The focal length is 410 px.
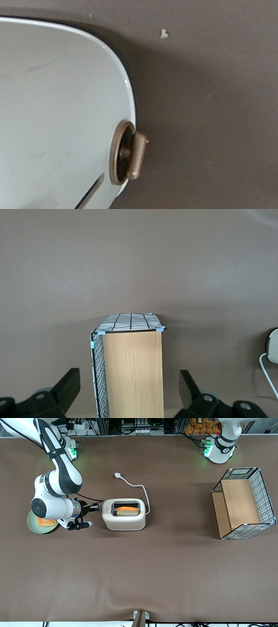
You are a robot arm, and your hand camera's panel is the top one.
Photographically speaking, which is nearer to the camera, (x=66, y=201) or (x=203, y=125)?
(x=66, y=201)

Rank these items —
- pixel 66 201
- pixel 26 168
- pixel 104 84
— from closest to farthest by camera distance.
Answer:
pixel 26 168 < pixel 66 201 < pixel 104 84

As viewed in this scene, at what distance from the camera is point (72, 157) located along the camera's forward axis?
185mm

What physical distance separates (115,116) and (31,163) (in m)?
0.085

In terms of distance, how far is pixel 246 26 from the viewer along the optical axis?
9.53 inches

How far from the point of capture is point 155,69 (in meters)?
0.266

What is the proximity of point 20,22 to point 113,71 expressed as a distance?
0.073 metres

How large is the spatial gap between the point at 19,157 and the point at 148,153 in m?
0.147

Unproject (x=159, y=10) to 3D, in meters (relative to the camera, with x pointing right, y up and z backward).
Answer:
(0.011, 0.056, -0.253)

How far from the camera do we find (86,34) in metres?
0.251

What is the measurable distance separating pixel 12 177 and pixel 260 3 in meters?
0.166

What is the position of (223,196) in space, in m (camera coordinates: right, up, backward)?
(0.059, -0.065, -0.284)

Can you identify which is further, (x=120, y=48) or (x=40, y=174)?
(x=120, y=48)

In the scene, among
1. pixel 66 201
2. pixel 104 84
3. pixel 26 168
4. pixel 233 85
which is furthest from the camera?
pixel 233 85

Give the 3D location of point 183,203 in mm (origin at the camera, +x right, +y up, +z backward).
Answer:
(33, -73, -296)

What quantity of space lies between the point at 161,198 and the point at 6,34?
159 millimetres

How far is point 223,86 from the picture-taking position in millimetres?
258

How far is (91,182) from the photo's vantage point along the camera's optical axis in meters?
0.205

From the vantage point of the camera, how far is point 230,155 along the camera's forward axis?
0.893 ft

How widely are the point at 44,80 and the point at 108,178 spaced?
0.231 feet

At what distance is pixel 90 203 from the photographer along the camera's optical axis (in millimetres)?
205

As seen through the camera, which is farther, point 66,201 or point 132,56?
point 132,56

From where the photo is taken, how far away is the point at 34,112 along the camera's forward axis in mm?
173
